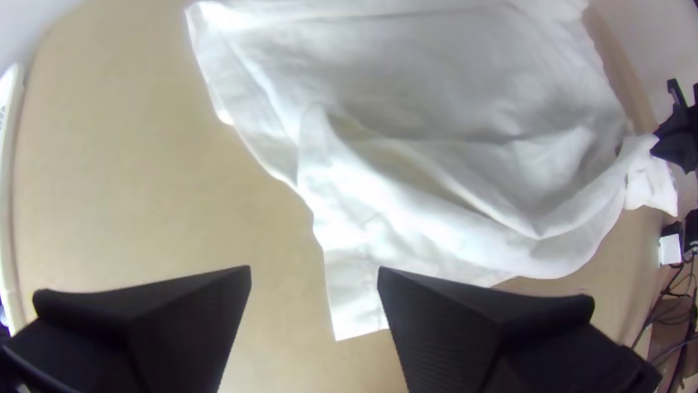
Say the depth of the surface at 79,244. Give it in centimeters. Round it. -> It's about 16 centimeters away.
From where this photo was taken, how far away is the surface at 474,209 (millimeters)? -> Its depth is about 198 millimeters.
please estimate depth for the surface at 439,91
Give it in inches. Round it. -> Around 9 inches.
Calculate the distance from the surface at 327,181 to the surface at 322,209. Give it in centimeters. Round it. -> About 2 centimeters.
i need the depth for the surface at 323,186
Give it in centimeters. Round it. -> Estimated at 19 centimeters.
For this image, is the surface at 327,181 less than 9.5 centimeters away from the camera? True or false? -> false
